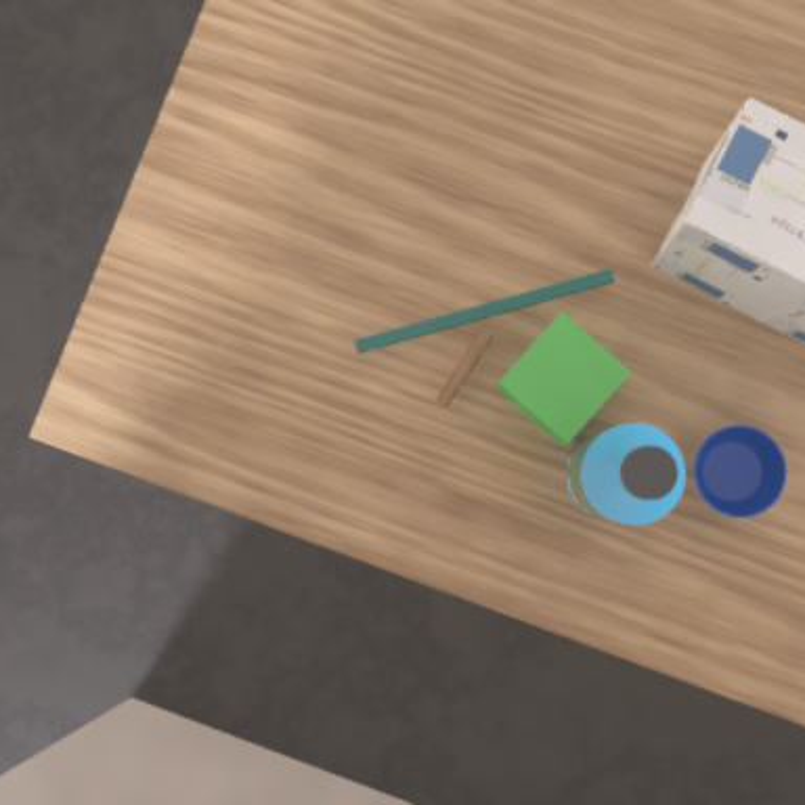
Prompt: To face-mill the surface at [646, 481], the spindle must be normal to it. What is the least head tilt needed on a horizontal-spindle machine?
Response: 90 deg.

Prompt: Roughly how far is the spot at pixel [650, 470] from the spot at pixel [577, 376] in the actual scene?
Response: 16.2 centimeters.

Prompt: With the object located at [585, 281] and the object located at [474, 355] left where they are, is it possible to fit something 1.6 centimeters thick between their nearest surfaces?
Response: No.

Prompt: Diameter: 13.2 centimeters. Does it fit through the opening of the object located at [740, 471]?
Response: No.

